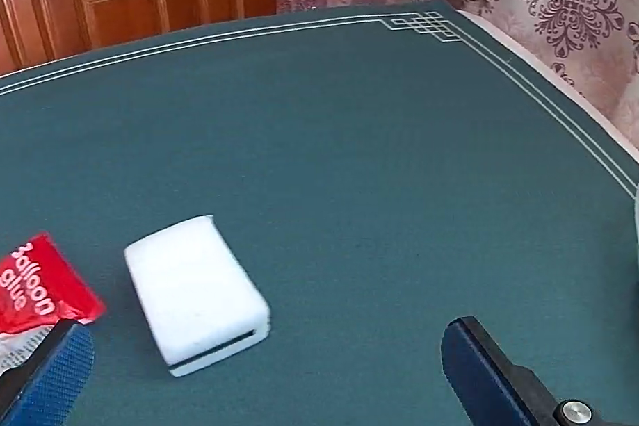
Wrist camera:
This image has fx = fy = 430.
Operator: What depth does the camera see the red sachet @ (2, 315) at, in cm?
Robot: About 16.3 centimeters from the camera.
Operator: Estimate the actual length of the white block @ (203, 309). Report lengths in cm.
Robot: It's 6.3 centimeters long.
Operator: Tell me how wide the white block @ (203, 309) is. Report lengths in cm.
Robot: I'd estimate 4.5 centimeters.
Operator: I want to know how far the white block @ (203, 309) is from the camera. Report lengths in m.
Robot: I'd estimate 0.163 meters.
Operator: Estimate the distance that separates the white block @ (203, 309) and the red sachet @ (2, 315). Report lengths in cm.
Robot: Approximately 9.6 centimeters.
